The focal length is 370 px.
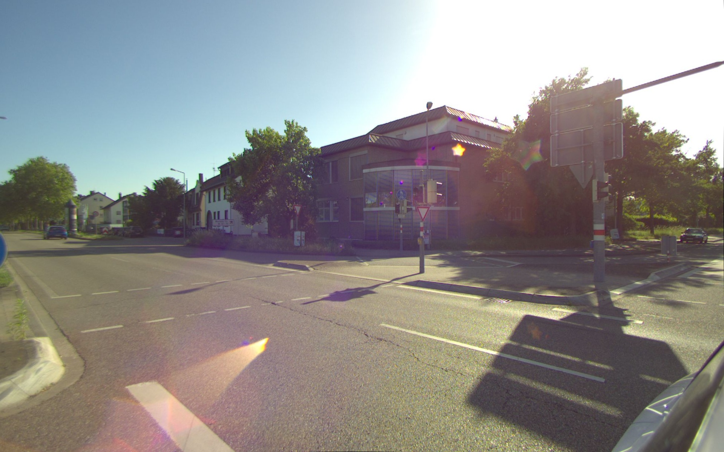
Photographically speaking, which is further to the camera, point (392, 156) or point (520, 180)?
point (392, 156)

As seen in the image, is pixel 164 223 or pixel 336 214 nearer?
pixel 336 214

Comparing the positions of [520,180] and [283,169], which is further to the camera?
[283,169]

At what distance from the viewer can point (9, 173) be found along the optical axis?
74941mm

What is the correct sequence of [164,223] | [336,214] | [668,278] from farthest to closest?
[164,223]
[336,214]
[668,278]

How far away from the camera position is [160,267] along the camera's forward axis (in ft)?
43.2

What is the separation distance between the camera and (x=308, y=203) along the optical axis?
32896 mm

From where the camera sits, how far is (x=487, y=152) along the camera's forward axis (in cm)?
3558

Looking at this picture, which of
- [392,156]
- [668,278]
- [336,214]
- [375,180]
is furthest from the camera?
[336,214]

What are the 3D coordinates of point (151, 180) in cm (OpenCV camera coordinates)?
(-3345, -642, 6068)

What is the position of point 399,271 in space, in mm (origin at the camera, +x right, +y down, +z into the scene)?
(1425, 1586, 12514)

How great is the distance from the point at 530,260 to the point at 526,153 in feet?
38.2

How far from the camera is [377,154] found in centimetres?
3337

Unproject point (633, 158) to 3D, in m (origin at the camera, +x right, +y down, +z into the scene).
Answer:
(17.53, -3.89, 23.73)

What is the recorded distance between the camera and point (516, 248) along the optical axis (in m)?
24.2

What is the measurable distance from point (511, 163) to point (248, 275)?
70.5ft

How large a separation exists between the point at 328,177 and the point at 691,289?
3136 centimetres

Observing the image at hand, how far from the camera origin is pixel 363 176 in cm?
3356

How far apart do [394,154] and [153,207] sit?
4426cm

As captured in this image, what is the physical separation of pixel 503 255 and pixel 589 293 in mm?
12422

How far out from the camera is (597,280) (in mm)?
10464

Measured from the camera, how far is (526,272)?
1209 centimetres

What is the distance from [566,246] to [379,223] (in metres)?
13.9
